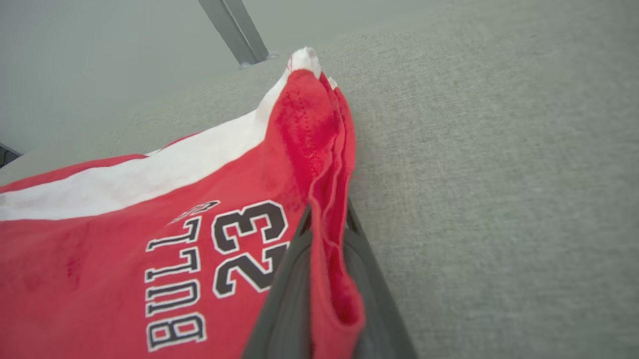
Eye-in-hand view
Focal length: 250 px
The distance from the camera to the garment at (150, 209) is 14cm.
Measured from the camera, pixel (494, 142) is 12cm away.
Along the camera's viewing axis, pixel (191, 34) is 50cm out.
The depth of pixel (415, 144) is 13cm.
Measured from the camera, the closer of pixel (188, 77) and pixel (564, 135) is pixel (564, 135).
Pixel (504, 276) sits 9cm from the camera.
Pixel (255, 46) sits 52cm from the camera.
